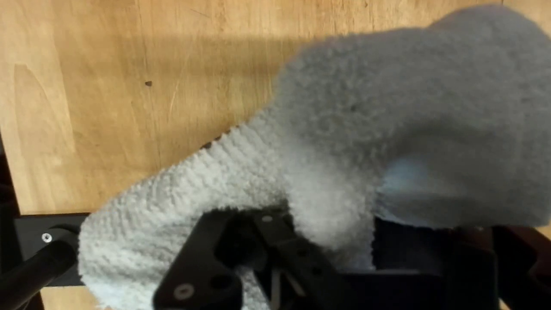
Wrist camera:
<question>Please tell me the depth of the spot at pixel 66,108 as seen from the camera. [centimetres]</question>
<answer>30.0 centimeters.</answer>
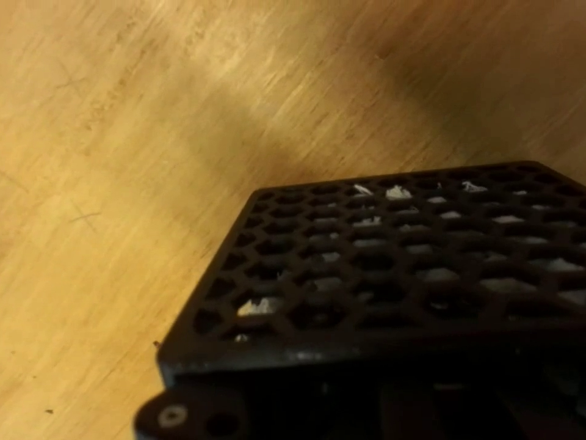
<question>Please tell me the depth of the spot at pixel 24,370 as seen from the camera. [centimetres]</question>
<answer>28.0 centimeters.</answer>
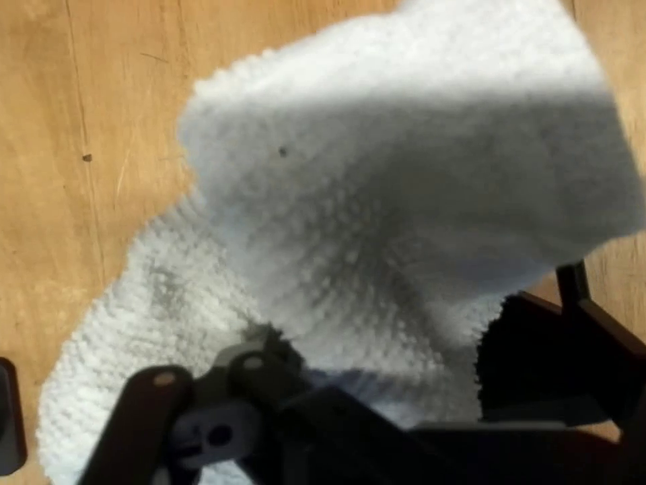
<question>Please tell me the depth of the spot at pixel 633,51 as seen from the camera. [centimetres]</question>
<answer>28.1 centimeters.</answer>
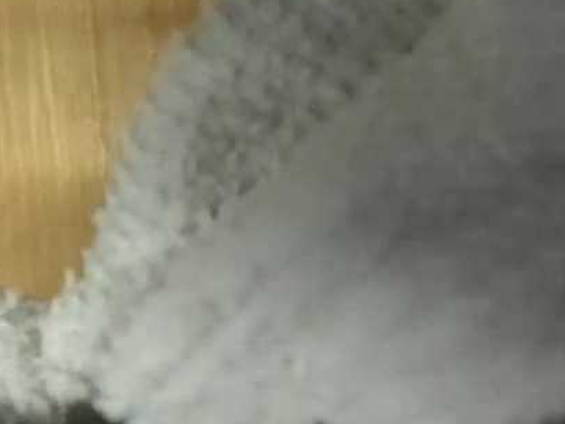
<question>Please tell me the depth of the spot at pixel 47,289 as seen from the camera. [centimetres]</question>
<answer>28.4 centimeters.</answer>
